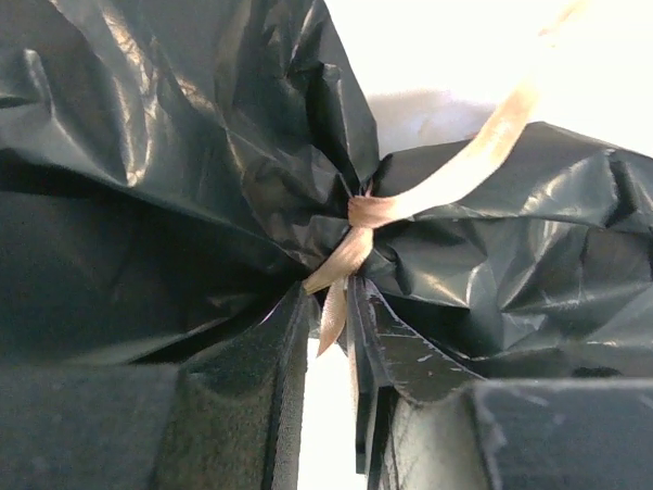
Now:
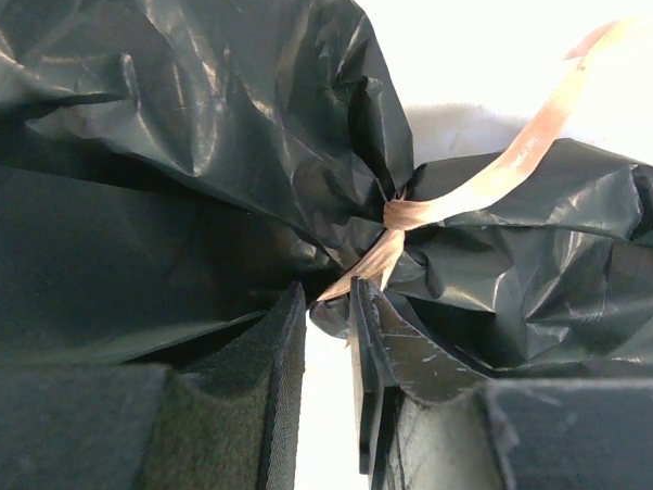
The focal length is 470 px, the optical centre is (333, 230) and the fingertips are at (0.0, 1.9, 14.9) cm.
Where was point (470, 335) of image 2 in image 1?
[444, 327]
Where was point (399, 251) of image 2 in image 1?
[368, 249]
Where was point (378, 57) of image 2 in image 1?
[334, 40]
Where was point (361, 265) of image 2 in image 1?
[327, 265]
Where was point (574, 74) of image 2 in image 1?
[544, 52]
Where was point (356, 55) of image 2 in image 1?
[310, 40]
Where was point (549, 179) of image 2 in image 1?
[522, 168]
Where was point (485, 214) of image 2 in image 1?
[456, 207]
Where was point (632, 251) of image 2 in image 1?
[608, 238]
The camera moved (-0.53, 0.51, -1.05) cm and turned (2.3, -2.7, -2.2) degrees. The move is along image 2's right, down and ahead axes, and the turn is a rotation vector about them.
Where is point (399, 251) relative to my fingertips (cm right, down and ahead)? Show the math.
Same point in image 1: (368, 249)
Lens distortion: small
Corrected for the turn = (368, 249) rotated by (-2.3, 2.7, 2.2) degrees = (389, 270)
Shift in y = 270 - 251 = 19 px
Pixels from centre = 270 - 230 = 40 px
Depth = (focal length * move down - pixels from centre * move ahead) / shift = (470 * 0.51 - 40 * (-1.05)) / 19 = (239.7 - (-42)) / 19 = 281.7 / 19 = 14.8 cm
Right of the camera = (x - centre x) * depth / focal length = (399 - 333) * 14.8 / 470 = 2.1 cm
Down from the camera = (y - centre y) * depth / focal length = (251 - 230) * 14.8 / 470 = 0.7 cm
Offset = (right, down, depth) - fingertips = (2.1, 0.7, 14.8) - (0.0, 1.9, 14.9) = (2.1, -1.2, -0.1) cm
Between the fingers? maybe
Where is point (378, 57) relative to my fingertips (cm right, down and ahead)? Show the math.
Same point in image 1: (334, 40)
Lens distortion: small
Corrected for the turn = (334, 40) rotated by (-2.3, 2.7, 2.2) degrees = (363, 62)
Shift in x = 363 - 378 = -15 px
Pixels from centre = 363 - 333 = 30 px
Depth = (focal length * move right - pixels from centre * move ahead) / shift = (470 * (-0.53) - 30 * (-1.05)) / (-15) = (-249.1 - (-31.5)) / (-15) = -217.6 / (-15) = 14.5 cm
Right of the camera = (x - centre x) * depth / focal length = (378 - 333) * 14.5 / 470 = 1.4 cm
Down from the camera = (y - centre y) * depth / focal length = (57 - 230) * 14.5 / 470 = -5.3 cm
Offset = (right, down, depth) - fingertips = (1.4, -5.3, 14.5) - (0.0, 1.9, 14.9) = (1.4, -7.2, -0.4) cm
Between the fingers? no
